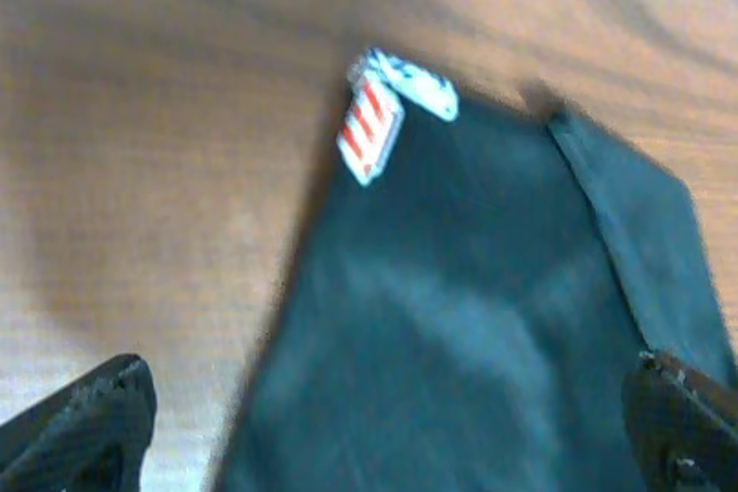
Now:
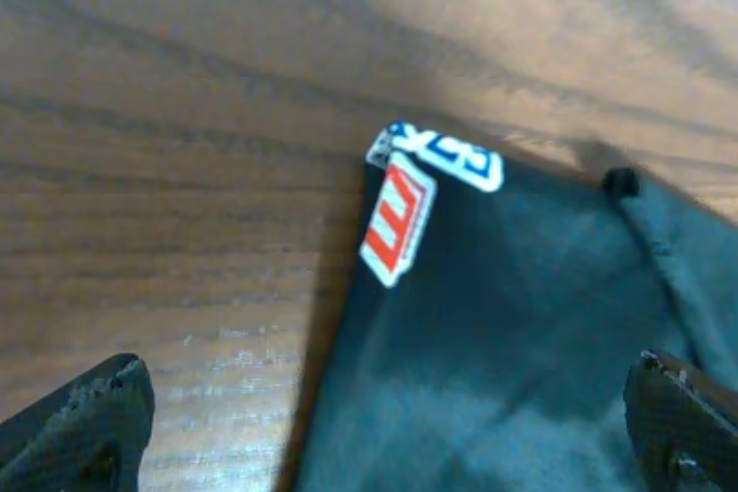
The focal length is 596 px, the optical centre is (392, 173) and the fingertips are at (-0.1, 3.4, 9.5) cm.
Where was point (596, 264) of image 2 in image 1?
[535, 187]
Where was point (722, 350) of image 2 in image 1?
[636, 265]
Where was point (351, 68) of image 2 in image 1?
[338, 10]
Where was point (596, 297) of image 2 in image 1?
[533, 213]
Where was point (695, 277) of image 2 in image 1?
[615, 204]
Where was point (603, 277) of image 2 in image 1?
[540, 198]
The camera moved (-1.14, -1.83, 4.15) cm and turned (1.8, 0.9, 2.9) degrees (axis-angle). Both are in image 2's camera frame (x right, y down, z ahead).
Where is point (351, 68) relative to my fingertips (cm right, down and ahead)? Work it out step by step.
Same point in image 1: (338, 10)
Lens distortion: small
Corrected for the turn = (338, 10) rotated by (-1.8, -0.9, -2.9) degrees = (321, 33)
Shift in y = 33 − 68 = -35 px
Pixels from centre = 33 − 173 = -140 px
Depth = (focal length × move down − pixels from centre × move ahead) / shift = (596 × (-1.83) − (-140) × 4.15) / (-35) = (-1090.68 − (-581)) / (-35) = -509.68 / (-35) = 14.6 cm
Right of the camera = (x − centre x) × depth / focal length = (351 − 392) × 14.6 / 596 = -1.0 cm
Down from the camera = (y − centre y) × depth / focal length = (68 − 173) × 14.6 / 596 = -2.6 cm
Offset = (right, down, depth) − fingertips = (-1.0, -2.6, 14.6) − (-0.1, 3.4, 9.5) = (-0.9, -6.0, 5.1) cm
Between the fingers? no
